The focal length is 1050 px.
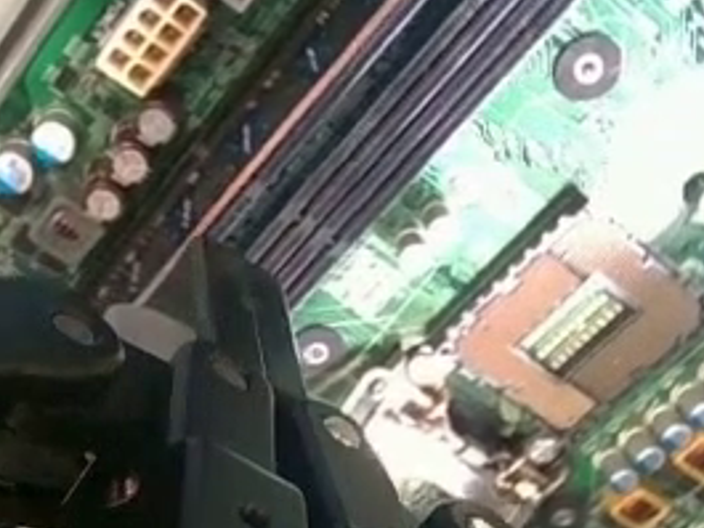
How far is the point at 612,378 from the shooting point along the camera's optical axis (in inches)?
9.03

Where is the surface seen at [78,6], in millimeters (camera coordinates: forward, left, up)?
(179, 47, 45)

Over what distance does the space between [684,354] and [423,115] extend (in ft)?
0.267

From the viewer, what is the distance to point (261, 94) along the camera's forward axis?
17.7 centimetres

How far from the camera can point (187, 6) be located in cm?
17.5

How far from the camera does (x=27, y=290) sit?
10.9 centimetres

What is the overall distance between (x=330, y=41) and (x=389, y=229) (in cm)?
5.2

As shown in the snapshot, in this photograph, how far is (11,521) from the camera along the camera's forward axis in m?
0.101

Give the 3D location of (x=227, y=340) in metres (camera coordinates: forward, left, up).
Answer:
(0.130, 0.016, -0.010)

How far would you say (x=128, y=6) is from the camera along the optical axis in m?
0.174

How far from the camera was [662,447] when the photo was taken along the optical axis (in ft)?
0.781

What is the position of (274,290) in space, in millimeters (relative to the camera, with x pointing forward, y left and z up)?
(152, 11, -4)

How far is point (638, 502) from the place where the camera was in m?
0.243

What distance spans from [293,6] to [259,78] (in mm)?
13

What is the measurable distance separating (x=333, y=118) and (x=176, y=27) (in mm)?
34

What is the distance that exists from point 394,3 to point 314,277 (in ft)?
0.218

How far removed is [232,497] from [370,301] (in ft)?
0.411

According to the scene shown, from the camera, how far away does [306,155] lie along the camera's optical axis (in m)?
0.197
